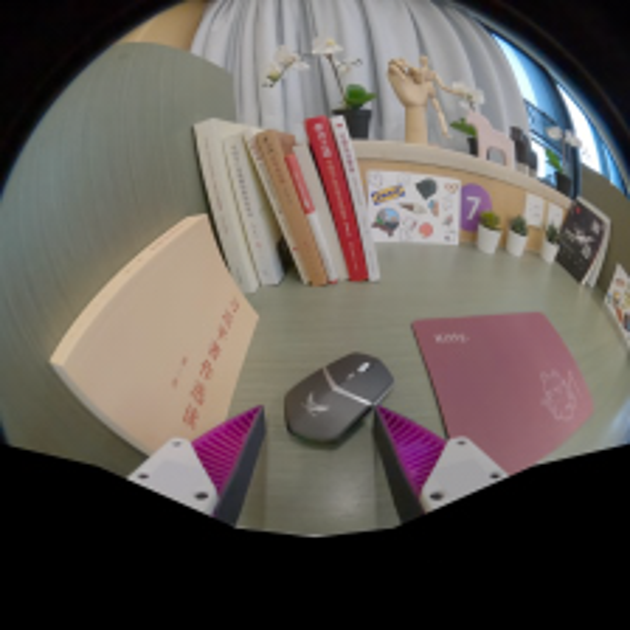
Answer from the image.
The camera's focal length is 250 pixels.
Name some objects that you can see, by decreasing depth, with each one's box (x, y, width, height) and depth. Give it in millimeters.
1. small potted succulent: [475, 211, 26, 42]; 418 mm
2. white book: [222, 132, 62, 152]; 326 mm
3. white book: [292, 143, 57, 138]; 259 mm
4. red book: [304, 115, 64, 166]; 244 mm
5. brown book: [256, 129, 73, 158]; 242 mm
6. white book: [329, 115, 51, 166]; 231 mm
7. white book: [194, 118, 65, 174]; 219 mm
8. black computer mouse: [284, 352, 110, 90]; 190 mm
9. beige book: [51, 214, 208, 242]; 148 mm

